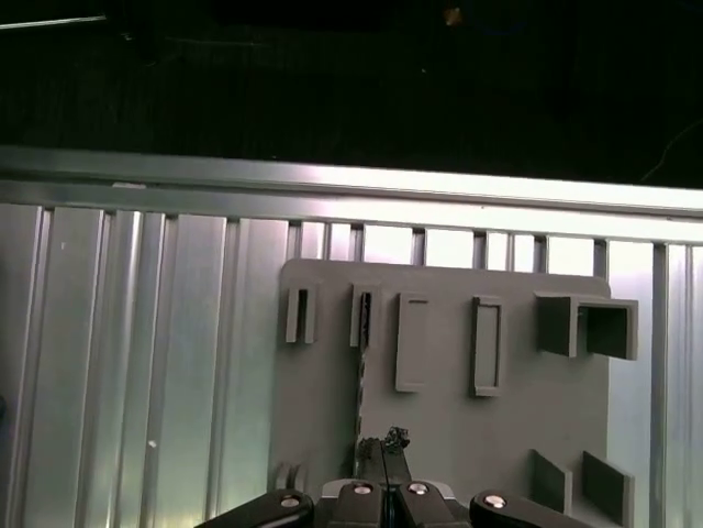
Q: How far into the scene is the ribbed metal table at pixel (x=143, y=364), counting from the camera?
A: 0.271 m
Q: Depth of the grey fixture tray at pixel (x=516, y=406) from the viewer?
A: 0.267 m
Q: how far away is the surface at (x=457, y=393) from the camera in this shot
A: 0.267 m
Q: Please tell me the depth of the surface at (x=345, y=219) as seen from the camera.
A: 0.278 m
Q: How far does the surface at (x=160, y=140) lie from the point of view of this shot?
A: 1.078 m
Q: ok so the surface at (x=487, y=479) and the surface at (x=416, y=116), which one is further away from the camera in this shot
A: the surface at (x=416, y=116)
